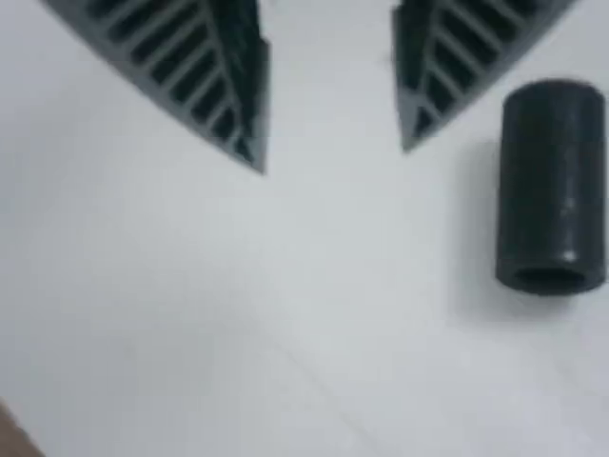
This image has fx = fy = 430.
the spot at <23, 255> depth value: 0.182 m
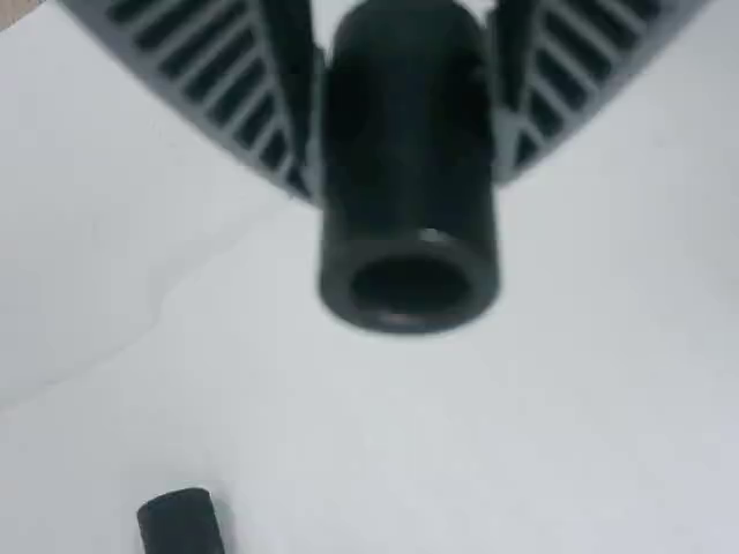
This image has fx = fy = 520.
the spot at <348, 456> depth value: 0.282 m
